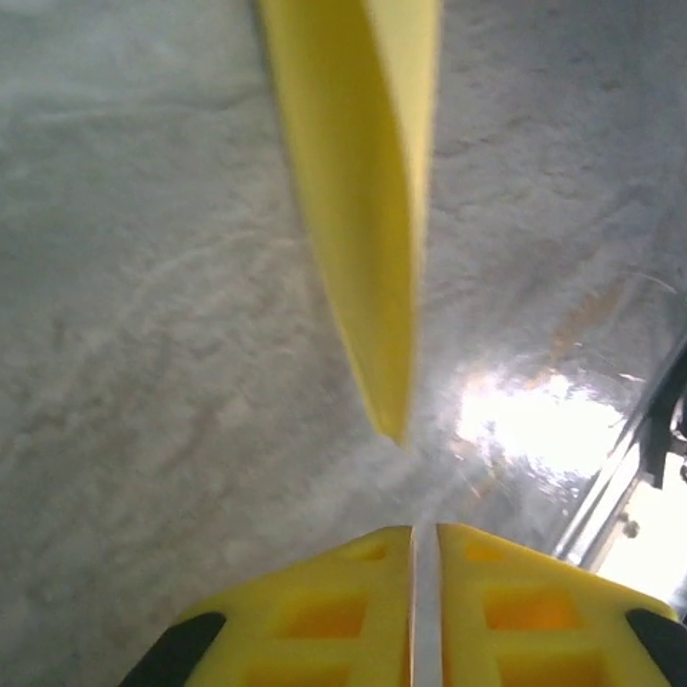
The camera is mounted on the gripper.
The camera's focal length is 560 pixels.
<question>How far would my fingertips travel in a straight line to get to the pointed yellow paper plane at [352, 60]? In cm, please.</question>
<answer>about 7 cm</answer>
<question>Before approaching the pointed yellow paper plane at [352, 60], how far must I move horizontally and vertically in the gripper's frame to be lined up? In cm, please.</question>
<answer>1 cm left and 7 cm up</answer>
